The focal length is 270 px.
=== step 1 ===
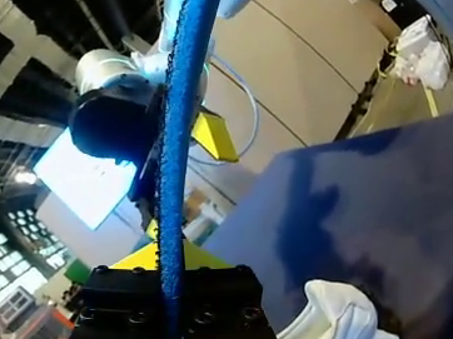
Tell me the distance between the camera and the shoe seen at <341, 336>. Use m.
0.182
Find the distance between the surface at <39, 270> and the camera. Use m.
6.317
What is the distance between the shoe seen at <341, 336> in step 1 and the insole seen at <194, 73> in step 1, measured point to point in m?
0.236
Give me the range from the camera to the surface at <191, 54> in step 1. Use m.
0.058
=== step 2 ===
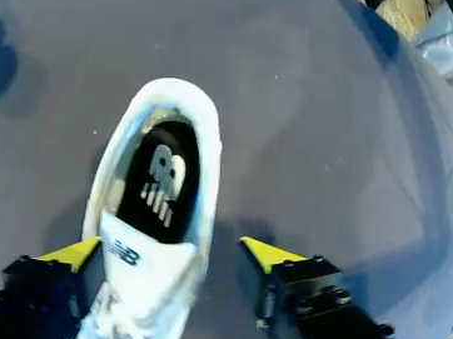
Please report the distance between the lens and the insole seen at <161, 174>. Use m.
0.199
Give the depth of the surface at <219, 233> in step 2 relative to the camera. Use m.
0.248
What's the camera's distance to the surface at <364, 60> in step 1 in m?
2.391
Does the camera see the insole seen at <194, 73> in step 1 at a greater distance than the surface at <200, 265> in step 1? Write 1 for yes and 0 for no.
0
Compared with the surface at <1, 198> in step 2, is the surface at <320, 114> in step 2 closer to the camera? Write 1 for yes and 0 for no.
0
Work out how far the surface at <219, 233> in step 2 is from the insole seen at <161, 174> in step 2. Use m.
0.087
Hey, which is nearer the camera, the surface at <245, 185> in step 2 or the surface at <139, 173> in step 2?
surface at <139, 173> in step 2
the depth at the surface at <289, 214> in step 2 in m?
0.268
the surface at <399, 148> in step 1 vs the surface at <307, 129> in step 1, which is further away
surface at <307, 129> in step 1
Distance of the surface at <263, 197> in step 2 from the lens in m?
0.262
